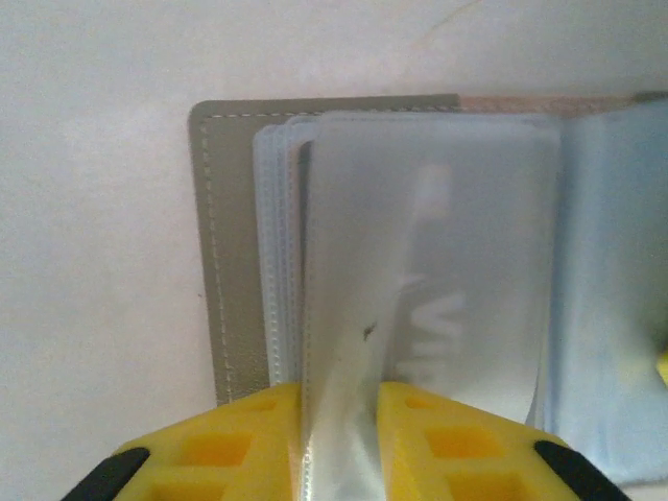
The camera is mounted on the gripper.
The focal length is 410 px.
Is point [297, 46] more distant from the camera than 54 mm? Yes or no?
yes
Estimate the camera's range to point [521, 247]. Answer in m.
It's about 0.097 m away.
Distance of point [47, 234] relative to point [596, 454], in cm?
It comes to 14.9 cm.
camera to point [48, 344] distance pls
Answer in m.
Maybe 0.098 m.
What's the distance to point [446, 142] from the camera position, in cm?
Close to 9.1 cm.
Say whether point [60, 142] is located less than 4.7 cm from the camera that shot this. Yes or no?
no
